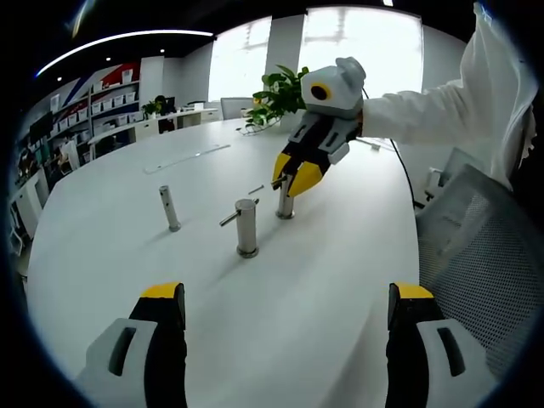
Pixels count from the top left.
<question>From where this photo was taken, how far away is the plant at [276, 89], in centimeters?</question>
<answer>About 78.0 centimeters.</answer>
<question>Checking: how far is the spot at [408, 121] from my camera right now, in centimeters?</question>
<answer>I'd estimate 21.5 centimeters.</answer>
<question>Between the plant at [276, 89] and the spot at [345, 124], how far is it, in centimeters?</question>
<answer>About 76.5 centimeters, straight-line.</answer>
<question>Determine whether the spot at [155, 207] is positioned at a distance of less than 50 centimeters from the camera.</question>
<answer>yes</answer>
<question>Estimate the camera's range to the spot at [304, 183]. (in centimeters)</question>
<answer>The depth is 20.9 centimeters.</answer>
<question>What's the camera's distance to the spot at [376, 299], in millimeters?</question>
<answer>I'd estimate 155 millimeters.</answer>
